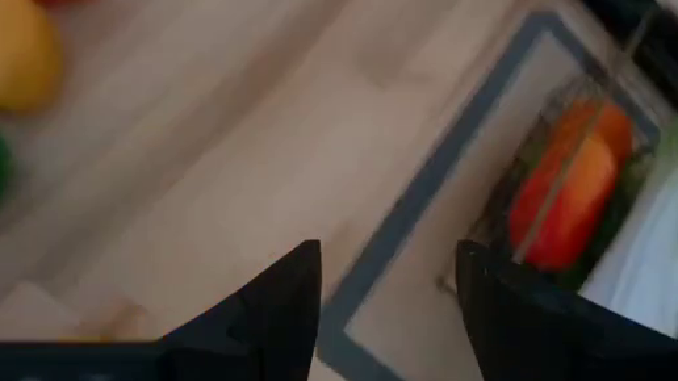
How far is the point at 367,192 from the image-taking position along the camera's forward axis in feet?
1.135

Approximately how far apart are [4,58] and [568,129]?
0.391 metres

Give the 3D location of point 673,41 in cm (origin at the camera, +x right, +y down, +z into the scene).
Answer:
(36.9, -16.5, 45.0)

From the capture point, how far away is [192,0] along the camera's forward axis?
32.0 centimetres

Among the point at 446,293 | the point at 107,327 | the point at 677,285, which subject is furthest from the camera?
the point at 446,293

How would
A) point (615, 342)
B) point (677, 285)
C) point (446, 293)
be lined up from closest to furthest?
point (615, 342) → point (677, 285) → point (446, 293)

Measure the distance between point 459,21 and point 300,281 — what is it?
388mm

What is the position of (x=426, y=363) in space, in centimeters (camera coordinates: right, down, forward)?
(7.1, 14.0, 34.2)

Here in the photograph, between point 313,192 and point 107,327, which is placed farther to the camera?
point 313,192

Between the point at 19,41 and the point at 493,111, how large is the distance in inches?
14.22

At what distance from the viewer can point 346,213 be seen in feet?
1.107

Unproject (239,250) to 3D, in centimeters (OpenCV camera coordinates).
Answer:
(-7.1, 4.3, 30.7)

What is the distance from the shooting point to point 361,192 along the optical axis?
344 mm

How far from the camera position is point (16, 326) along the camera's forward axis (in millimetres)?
259

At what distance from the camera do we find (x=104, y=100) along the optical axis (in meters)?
0.292

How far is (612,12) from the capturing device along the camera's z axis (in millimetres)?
454

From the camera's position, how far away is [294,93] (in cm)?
33.7

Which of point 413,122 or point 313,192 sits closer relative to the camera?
point 313,192

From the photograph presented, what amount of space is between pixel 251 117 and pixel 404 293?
7.22 inches

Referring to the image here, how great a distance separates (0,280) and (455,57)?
383 mm

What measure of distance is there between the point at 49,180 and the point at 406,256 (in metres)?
0.258

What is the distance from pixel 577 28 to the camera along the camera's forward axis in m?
0.454

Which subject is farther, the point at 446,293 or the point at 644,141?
the point at 644,141
